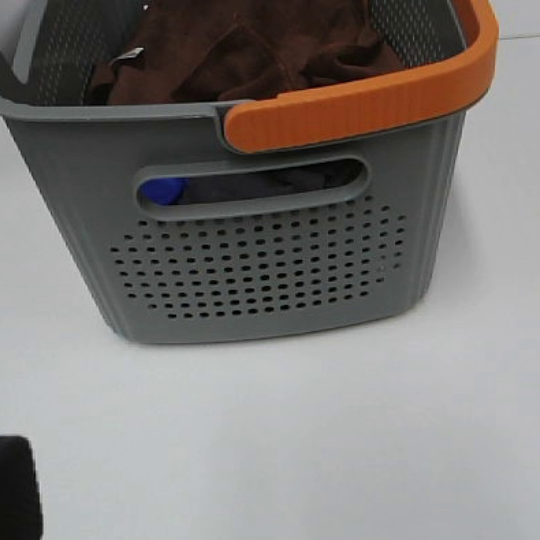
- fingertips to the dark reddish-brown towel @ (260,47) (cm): 42
